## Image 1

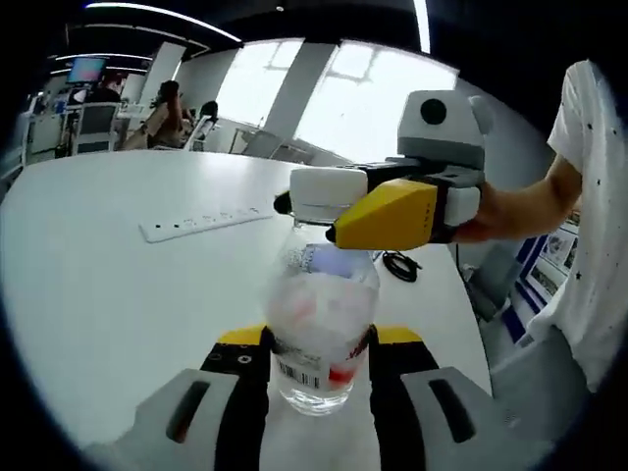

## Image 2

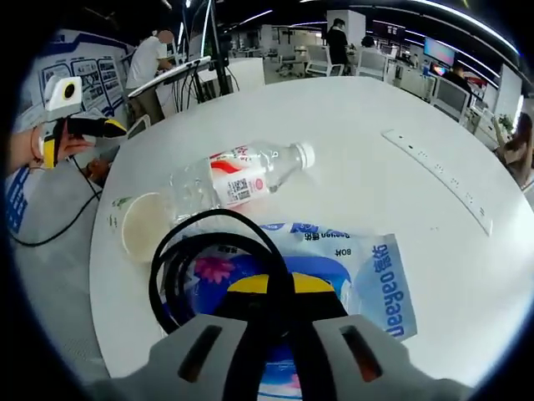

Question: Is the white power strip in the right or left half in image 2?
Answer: right

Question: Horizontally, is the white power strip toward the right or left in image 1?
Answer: left

